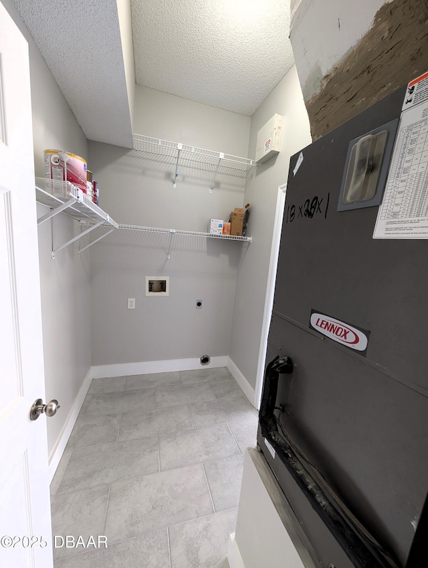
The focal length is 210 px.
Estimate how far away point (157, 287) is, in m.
2.389
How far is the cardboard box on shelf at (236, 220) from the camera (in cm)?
228.3
